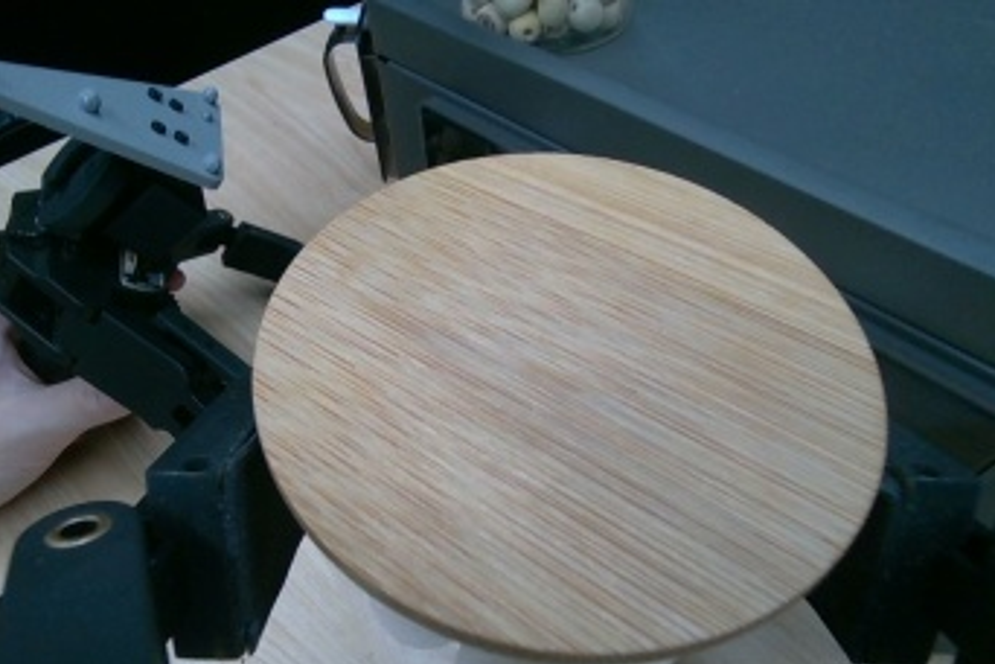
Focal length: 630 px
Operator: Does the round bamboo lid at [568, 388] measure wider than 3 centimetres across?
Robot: Yes.
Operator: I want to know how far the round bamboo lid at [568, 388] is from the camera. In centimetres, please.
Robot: About 6.6 centimetres.
